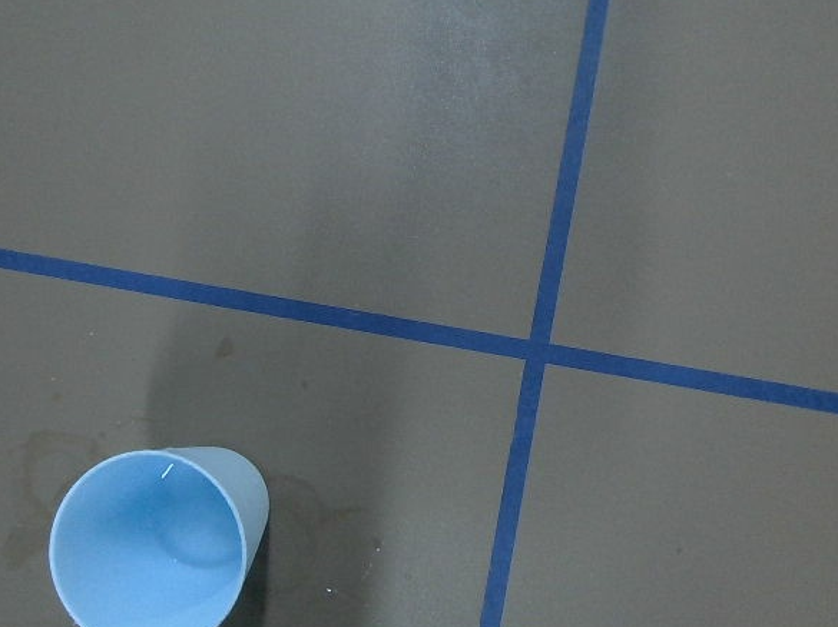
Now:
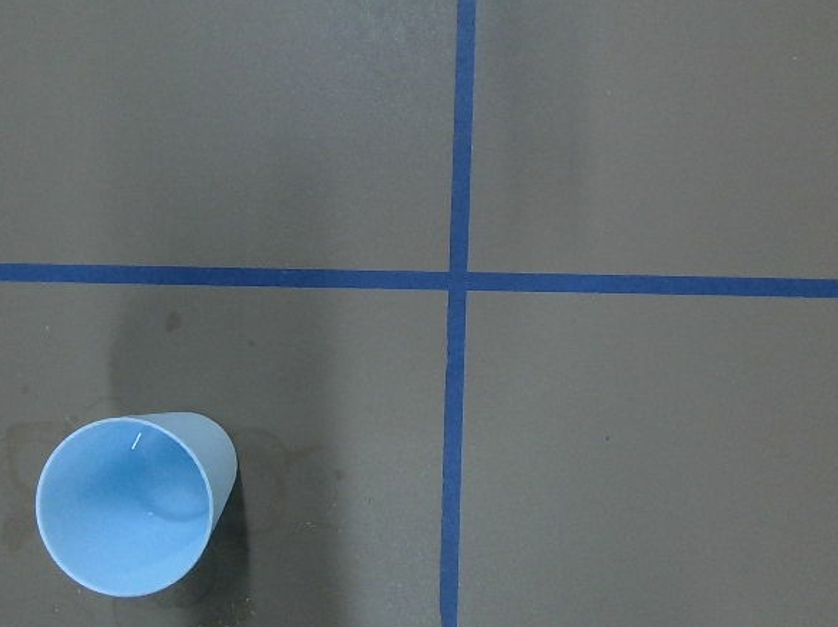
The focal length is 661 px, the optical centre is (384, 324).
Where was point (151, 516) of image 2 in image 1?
[166, 555]
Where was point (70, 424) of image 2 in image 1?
[97, 441]
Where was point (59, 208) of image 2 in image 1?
[126, 210]
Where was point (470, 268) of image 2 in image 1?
[553, 339]
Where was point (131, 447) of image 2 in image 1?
[159, 480]
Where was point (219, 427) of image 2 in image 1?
[257, 471]
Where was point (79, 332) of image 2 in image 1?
[124, 344]
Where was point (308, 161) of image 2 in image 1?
[396, 200]
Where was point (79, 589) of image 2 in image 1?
[75, 622]
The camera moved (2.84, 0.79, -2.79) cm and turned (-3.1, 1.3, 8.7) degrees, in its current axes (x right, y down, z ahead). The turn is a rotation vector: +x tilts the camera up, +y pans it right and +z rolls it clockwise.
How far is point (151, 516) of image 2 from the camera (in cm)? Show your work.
Match in image 1: (166, 555)
Lens distortion: small
With the camera's turn undone = (166, 555) rotated by (3.1, -1.3, -8.7) degrees = (188, 548)
Parallax in x = 188 − 151 = 37 px
Pixels from centre = 188 − 384 = -196 px
Depth = (focal length × move right − pixels from centre × move ahead) ÷ parallax = (661 × 2.84 − (-196) × (-2.79)) ÷ 37 = (1877.24 − 546.84) ÷ 37 = 1330.4 ÷ 37 = 36.0 cm
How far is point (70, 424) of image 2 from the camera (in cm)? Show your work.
Match in image 1: (97, 441)
Lens distortion: small
With the camera's turn undone = (97, 441) rotated by (3.1, -1.3, -8.7) degrees = (100, 449)
Parallax in x = 100 − 70 = 30 px
Pixels from centre = 100 − 384 = -284 px
Depth = (focal length × move right − pixels from centre × move ahead) ÷ parallax = (661 × 2.84 − (-284) × (-2.79)) ÷ 30 = (1877.24 − 792.36) ÷ 30 = 1084.88 ÷ 30 = 36.2 cm
